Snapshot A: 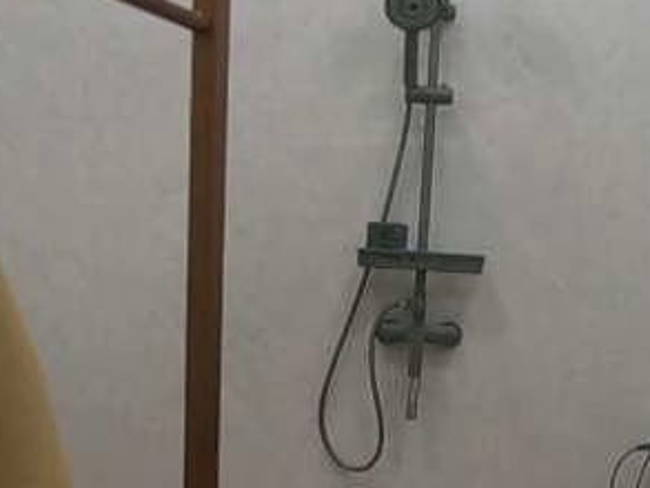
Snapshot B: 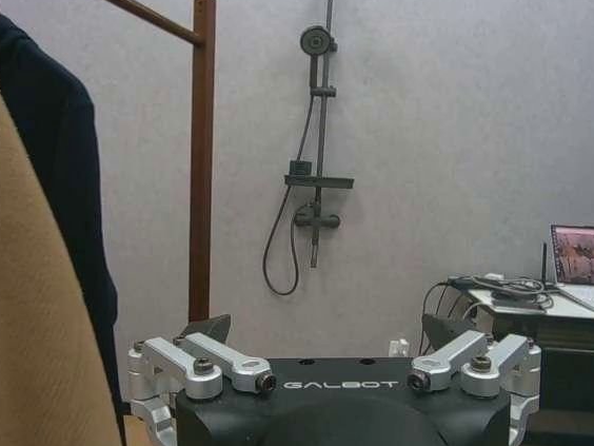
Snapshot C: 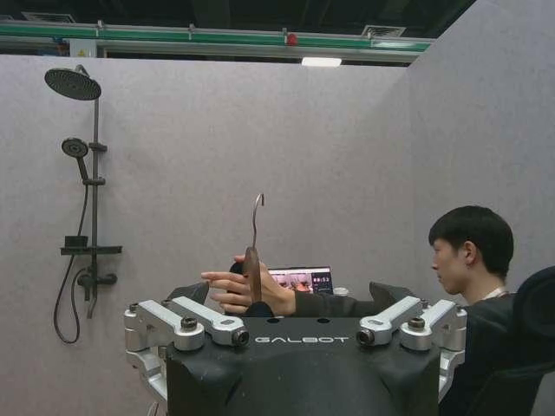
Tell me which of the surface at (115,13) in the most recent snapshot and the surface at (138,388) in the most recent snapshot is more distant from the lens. the surface at (115,13) in the most recent snapshot
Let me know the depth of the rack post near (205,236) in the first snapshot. approximately 1.22 meters
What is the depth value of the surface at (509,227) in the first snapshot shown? approximately 1.95 meters
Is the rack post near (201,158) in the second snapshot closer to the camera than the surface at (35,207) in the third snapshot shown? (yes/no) yes
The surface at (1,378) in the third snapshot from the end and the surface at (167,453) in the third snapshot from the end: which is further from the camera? the surface at (167,453) in the third snapshot from the end
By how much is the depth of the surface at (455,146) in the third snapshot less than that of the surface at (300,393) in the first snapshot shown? 0.40 meters
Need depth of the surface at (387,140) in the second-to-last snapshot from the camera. approximately 1.71 meters
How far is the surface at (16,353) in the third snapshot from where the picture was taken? approximately 1.74 meters
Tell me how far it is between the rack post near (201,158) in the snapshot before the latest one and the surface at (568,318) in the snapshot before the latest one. approximately 1.14 meters
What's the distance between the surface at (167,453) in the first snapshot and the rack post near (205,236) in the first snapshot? approximately 0.99 meters
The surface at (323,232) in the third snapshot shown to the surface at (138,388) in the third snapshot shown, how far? approximately 1.30 meters
